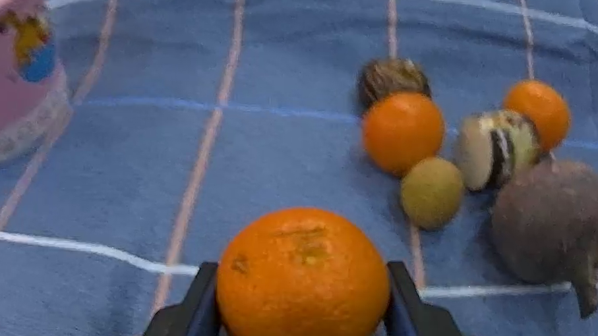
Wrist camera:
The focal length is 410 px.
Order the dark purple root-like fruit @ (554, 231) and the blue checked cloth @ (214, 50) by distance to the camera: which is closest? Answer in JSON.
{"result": "dark purple root-like fruit"}
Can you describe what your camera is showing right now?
A large orange fruit sits at the gripper in the foreground, with several smaller round items and a dark root-like one to the right and part of a decorated object at the upper left, all on a cloth with crossing stripes.
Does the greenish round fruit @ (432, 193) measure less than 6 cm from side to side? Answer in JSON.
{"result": true}
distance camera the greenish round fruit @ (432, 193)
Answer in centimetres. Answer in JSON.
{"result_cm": 14.7}
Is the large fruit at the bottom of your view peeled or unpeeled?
It is unpeeled, with its skin still on.
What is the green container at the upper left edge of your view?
The object at the upper left edge is pink rather than green, and it looks like a cup or similar container with a colourful picture on it.
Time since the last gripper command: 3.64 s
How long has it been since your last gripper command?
It has been 3.64 seconds since my last gripper command.
